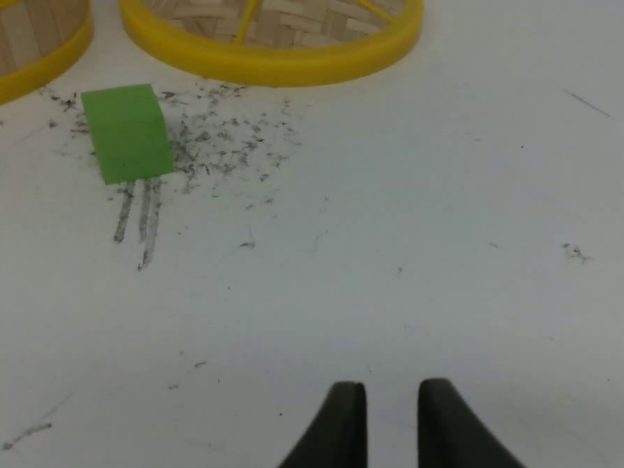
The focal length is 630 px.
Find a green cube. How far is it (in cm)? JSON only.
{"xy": [126, 121], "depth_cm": 30.8}
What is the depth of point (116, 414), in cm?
23.5
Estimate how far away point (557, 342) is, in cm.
27.5
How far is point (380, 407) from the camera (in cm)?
24.6
